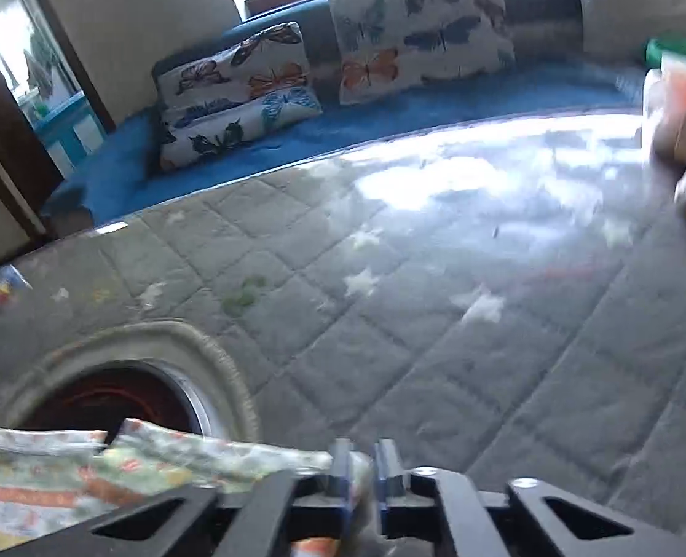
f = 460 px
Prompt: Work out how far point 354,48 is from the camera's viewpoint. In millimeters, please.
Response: 1453 mm.

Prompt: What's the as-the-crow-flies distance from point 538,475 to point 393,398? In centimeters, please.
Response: 7.4 cm.

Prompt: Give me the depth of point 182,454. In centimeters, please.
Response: 21.0 cm.

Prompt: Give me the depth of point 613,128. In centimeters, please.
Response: 31.9 cm.

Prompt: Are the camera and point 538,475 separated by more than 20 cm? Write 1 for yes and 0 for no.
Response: 0

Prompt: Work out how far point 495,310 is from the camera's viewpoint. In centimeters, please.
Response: 21.9 cm.

